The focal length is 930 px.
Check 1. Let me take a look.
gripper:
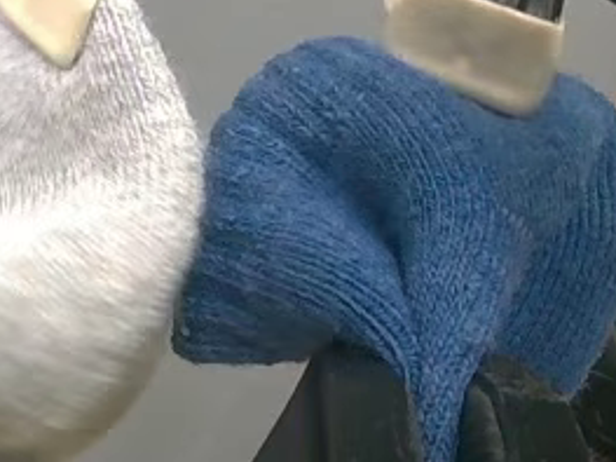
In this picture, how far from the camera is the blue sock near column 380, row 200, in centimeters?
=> Maybe 9.4 cm.
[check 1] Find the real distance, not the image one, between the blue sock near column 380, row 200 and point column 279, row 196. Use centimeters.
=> Estimated: 1.0 cm.
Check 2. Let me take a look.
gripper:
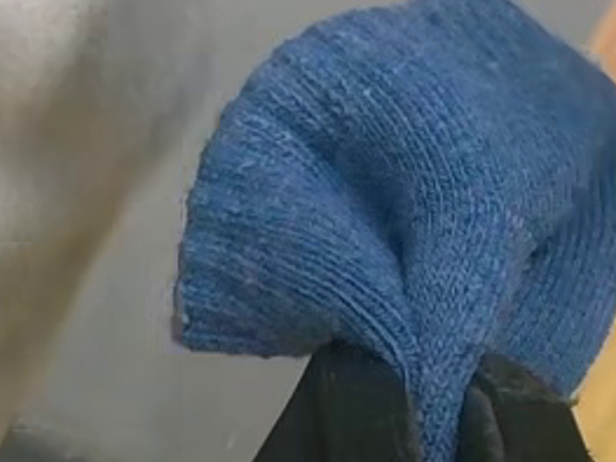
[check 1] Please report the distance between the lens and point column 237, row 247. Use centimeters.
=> I'd say 9.2 cm.
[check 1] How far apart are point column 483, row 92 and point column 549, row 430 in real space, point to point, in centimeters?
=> Roughly 4.3 cm in a straight line.
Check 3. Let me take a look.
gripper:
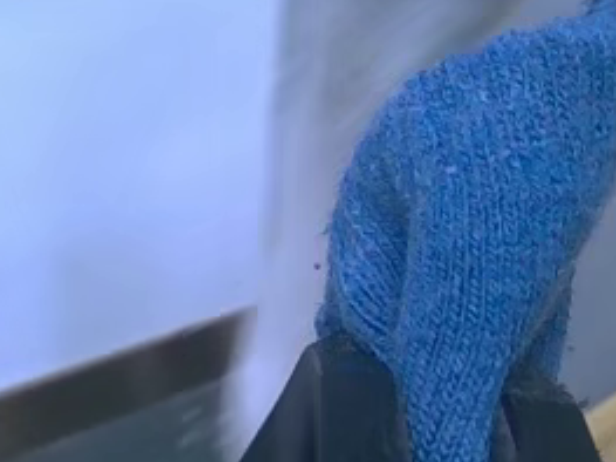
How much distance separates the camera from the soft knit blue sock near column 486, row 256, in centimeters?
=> The depth is 7.7 cm.
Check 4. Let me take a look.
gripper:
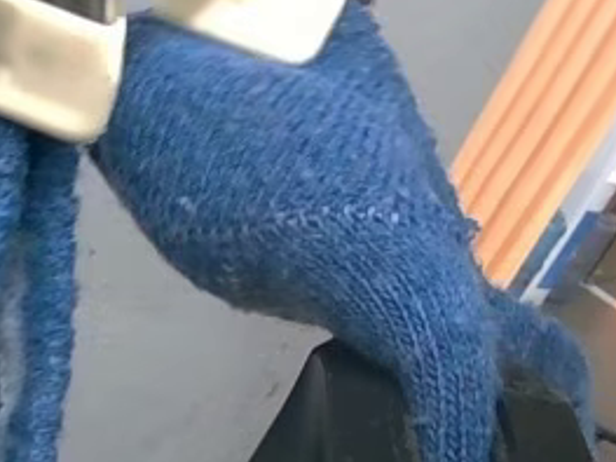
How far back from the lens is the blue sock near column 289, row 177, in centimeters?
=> Its depth is about 8.2 cm.
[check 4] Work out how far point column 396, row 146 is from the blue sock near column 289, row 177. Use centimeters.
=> ~1.3 cm
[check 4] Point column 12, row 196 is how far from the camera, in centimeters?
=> About 8.4 cm from the camera.
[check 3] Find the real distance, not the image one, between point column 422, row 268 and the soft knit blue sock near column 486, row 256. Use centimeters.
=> Estimated: 0.5 cm.
